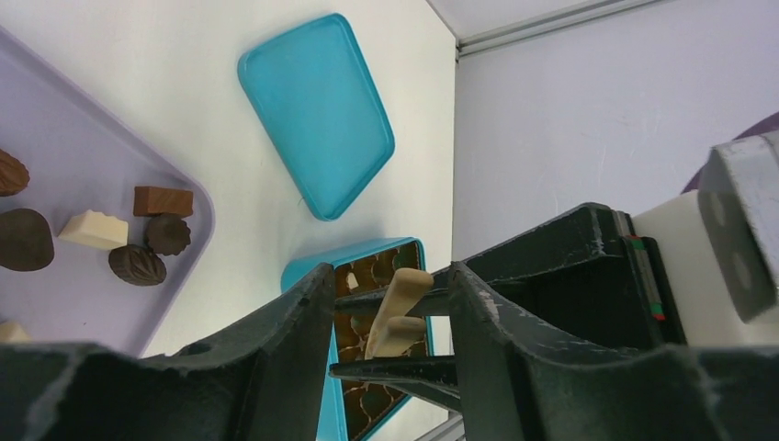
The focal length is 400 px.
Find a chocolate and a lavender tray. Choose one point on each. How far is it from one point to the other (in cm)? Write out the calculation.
Chocolate: at (136, 264), depth ~ 25.7 cm
Lavender tray: at (84, 156), depth ~ 24.8 cm
Offset in the image plane ~ 7.4 cm
Depth offset = 25.7 - 24.8 = 0.9 cm
Distance = sqrt(offset in the image plane**2 + depth offset**2) = sqrt(7.4**2 + 0.9**2) = 7.5 cm
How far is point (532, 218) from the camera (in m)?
0.731
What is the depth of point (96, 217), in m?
0.232
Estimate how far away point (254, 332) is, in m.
0.084
